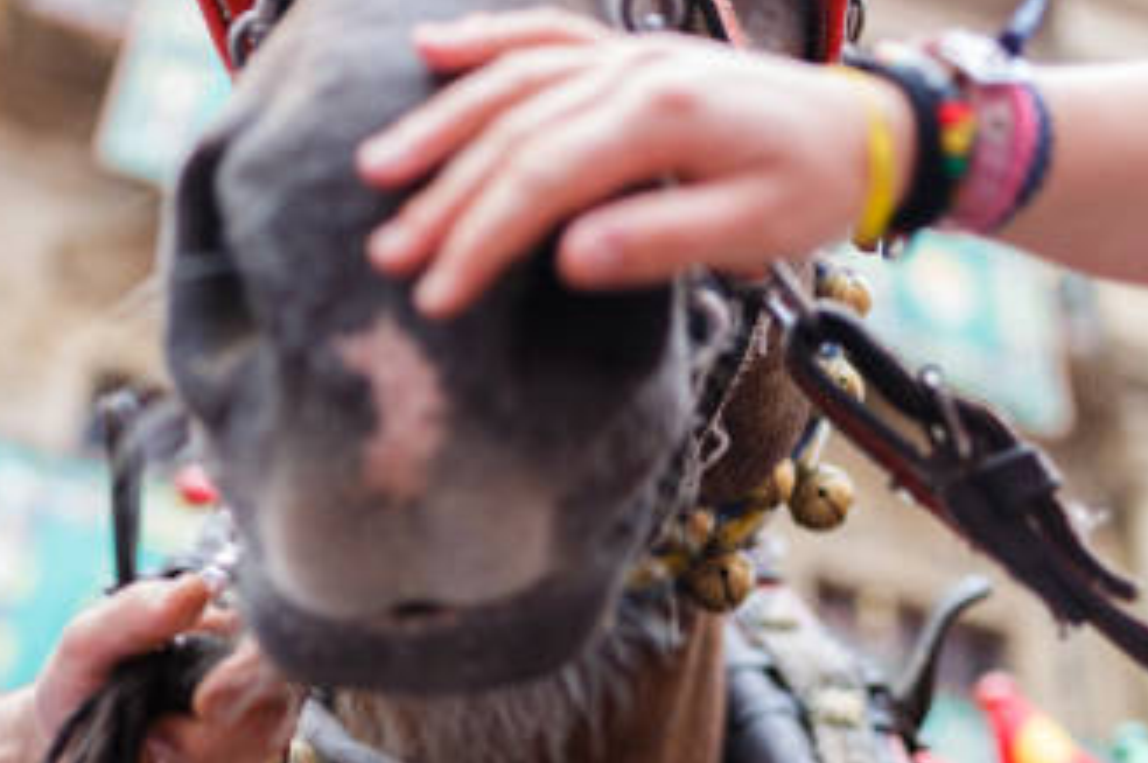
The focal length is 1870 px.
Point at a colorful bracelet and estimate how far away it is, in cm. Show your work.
Position in the image: (967, 134)
Endpoints: (964, 33), (971, 229)
Size in the image = √((971 - 964)² + (229 - 33)²) = 196 px
True size ≈ 6.3 cm
Distance = focal length × true size / size in the image = 1870 × 6.3 / 196 = 60.1 cm
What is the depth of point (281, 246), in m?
0.528
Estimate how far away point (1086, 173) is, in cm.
61.8
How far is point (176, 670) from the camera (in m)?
0.698
